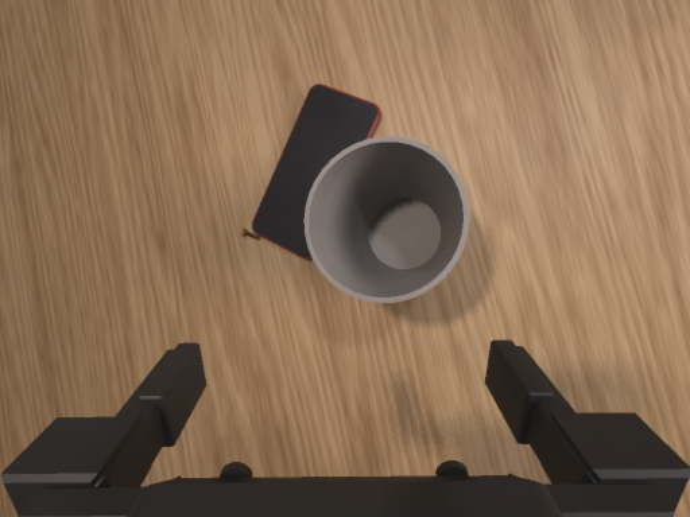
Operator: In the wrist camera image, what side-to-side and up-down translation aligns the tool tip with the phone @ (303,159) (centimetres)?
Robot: 4cm left; 4cm up
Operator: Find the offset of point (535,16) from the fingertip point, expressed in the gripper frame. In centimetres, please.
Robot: 14cm right; 14cm up; 23cm forward
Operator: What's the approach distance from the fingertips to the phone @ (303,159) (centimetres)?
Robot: 23cm
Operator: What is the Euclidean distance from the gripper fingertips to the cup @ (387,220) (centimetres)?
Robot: 20cm
